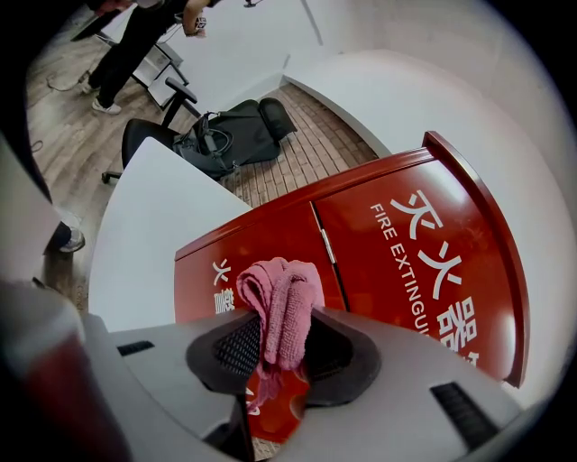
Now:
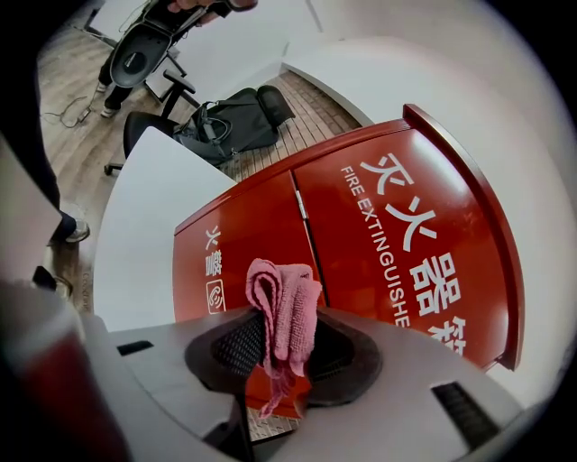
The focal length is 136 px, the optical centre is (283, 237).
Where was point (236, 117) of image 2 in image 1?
[238, 129]
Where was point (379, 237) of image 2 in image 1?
[411, 287]
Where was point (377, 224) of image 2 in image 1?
[410, 272]
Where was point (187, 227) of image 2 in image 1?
[190, 254]
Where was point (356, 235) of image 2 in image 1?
[388, 281]
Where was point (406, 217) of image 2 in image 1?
[436, 264]
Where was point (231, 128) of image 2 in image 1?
[232, 140]
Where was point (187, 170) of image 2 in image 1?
[187, 185]
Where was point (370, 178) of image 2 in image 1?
[401, 219]
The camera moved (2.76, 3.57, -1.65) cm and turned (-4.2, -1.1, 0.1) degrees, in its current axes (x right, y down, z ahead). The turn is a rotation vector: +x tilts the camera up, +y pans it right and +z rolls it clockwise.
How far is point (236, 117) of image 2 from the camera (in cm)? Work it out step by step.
In image 1: (238, 129)
Lens distortion: too large to triangulate
Depth by eye ≈ 71.0 cm
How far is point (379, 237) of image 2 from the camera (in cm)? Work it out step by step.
In image 1: (411, 287)
Lens distortion: too large to triangulate
Depth by eye ≈ 10.6 cm
